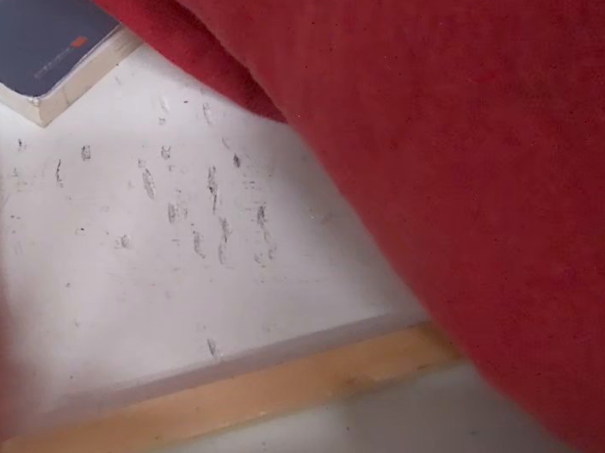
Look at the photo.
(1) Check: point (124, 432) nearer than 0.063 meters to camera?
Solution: No
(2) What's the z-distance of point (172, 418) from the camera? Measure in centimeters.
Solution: Around 16 centimeters
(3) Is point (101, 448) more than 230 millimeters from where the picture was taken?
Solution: No
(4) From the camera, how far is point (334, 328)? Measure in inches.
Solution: Around 8 inches
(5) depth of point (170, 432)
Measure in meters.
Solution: Around 0.16 meters
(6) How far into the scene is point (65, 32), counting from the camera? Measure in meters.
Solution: Around 0.25 meters
